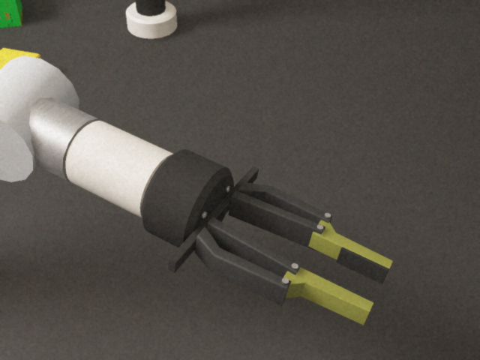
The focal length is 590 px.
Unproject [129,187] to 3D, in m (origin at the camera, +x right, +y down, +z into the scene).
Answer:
(-0.079, 0.005, 0.424)

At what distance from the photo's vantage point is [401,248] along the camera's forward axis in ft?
2.228

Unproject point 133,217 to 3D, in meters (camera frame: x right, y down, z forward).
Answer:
(-0.127, 0.045, 0.704)

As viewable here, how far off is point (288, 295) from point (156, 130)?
1.580 feet

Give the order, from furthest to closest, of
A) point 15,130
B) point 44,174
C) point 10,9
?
point 10,9
point 44,174
point 15,130

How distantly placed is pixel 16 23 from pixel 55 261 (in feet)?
1.768

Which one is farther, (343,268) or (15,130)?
(343,268)

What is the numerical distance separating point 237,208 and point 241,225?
0.263m

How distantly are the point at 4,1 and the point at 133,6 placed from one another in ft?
0.694

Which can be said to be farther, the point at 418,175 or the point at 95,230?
the point at 418,175

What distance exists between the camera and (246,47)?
98.7 centimetres

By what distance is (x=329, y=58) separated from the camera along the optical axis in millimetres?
970

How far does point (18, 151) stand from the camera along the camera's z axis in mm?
453

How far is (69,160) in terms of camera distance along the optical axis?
0.440 m

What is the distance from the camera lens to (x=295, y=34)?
102.3 centimetres

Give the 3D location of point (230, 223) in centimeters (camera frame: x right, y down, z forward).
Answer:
(-1.1, 5.1, 70.1)

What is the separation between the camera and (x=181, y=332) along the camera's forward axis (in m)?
0.593

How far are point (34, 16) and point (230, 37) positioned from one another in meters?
0.352

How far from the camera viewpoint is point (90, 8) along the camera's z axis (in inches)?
42.20

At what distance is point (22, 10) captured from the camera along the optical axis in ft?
3.472

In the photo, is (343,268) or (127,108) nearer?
(343,268)

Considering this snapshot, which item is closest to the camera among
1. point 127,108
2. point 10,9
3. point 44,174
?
point 44,174

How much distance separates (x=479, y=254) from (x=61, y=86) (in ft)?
1.598
